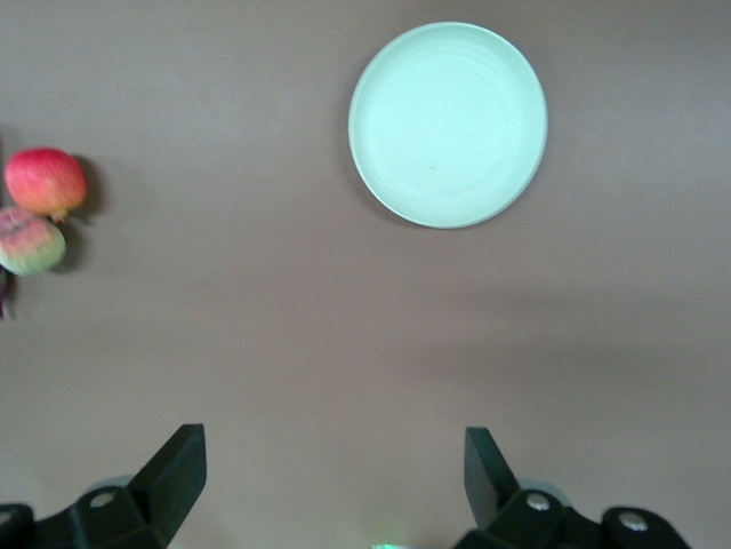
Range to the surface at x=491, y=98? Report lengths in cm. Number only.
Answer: 51.5
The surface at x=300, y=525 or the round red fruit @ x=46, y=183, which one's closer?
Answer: round red fruit @ x=46, y=183
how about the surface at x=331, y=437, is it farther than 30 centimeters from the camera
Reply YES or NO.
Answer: YES.
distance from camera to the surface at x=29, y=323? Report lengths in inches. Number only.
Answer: 23.4
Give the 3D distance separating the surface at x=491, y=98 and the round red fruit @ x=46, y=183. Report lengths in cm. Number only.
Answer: 51.5
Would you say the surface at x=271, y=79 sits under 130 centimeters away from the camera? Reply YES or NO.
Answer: YES.
